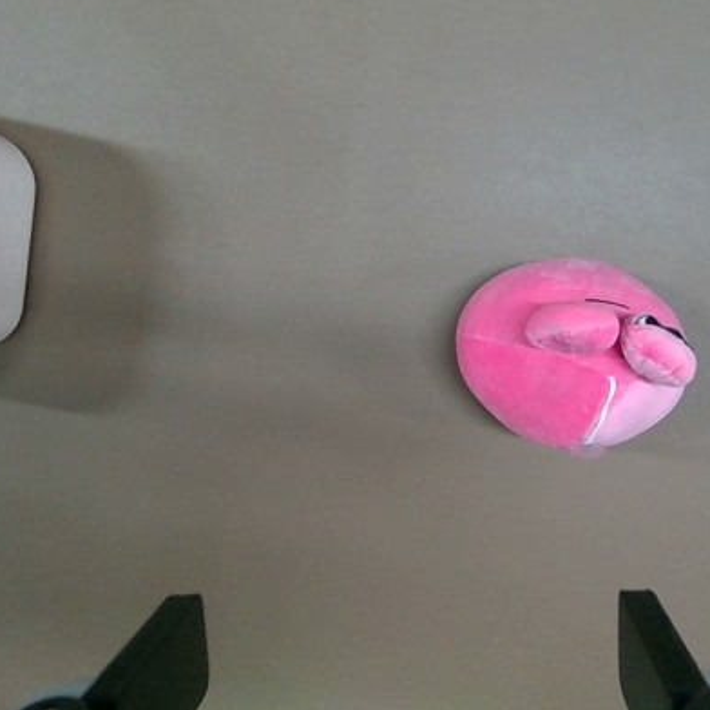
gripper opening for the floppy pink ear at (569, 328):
3cm.
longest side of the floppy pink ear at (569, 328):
6cm.
